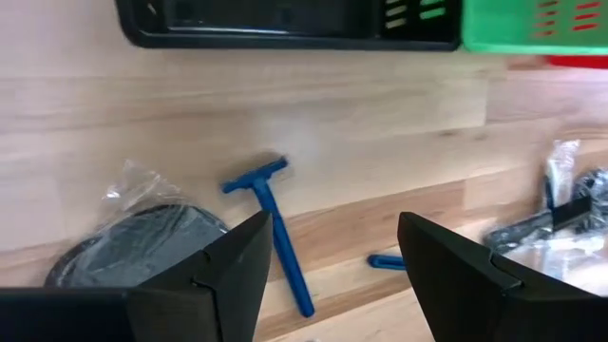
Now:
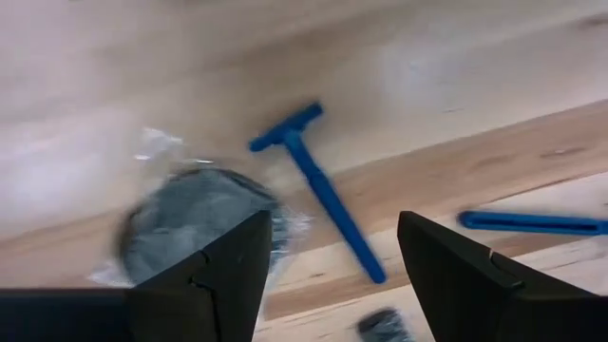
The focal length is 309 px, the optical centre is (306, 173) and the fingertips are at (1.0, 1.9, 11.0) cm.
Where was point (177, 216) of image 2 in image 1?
[138, 248]
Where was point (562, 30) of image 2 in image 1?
[431, 136]
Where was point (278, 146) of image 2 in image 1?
[247, 190]
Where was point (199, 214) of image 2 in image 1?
[163, 246]
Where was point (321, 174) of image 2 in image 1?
[280, 216]
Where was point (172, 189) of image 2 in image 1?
[137, 222]
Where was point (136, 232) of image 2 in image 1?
[84, 265]
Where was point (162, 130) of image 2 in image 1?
[142, 164]
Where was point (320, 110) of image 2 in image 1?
[285, 164]
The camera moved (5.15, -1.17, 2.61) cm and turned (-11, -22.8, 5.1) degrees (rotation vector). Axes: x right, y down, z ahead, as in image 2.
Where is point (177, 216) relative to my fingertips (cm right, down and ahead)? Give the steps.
In image 1: (138, 248)
Lens distortion: small
Without the rotation = (138, 248) rotated by (11, 22.8, -5.1) degrees = (281, 189)
Shift in x = 281 - 177 = 104 px
Pixels from centre = 281 - 306 = -25 px
Depth = (focal length * move right - pixels from centre * move ahead) / shift = (309 * 5.15 - (-25) * 2.61) / 104 = (1591.35 - (-65.25)) / 104 = 1656.6 / 104 = 15.9 cm
Right of the camera = (x - centre x) * depth / focal length = (177 - 306) * 15.9 / 309 = -6.6 cm
Down from the camera = (y - centre y) * depth / focal length = (216 - 173) * 15.9 / 309 = 2.2 cm
Offset = (right, down, depth) - fingertips = (-6.6, 2.2, 15.9) - (1.0, 1.9, 11.0) = (-7.6, 0.3, 4.9) cm
Between the fingers? no
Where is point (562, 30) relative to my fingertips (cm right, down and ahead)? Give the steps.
In image 1: (431, 136)
Lens distortion: small
Without the rotation = (431, 136) rotated by (11, 22.8, -5.1) degrees = (618, 28)
Shift in x = 618 - 562 = 56 px
Pixels from centre = 618 - 306 = 312 px
Depth = (focal length * move right - pixels from centre * move ahead) / shift = (309 * 5.15 - 312 * 2.61) / 56 = (1591.35 - 814.32) / 56 = 777.03 / 56 = 13.9 cm
Right of the camera ~ 11.7 cm
Down from the camera ~ -6.5 cm
Offset = (right, down, depth) - fingertips = (11.7, -6.5, 13.9) - (1.0, 1.9, 11.0) = (10.7, -8.4, 2.9) cm
Between the fingers? no
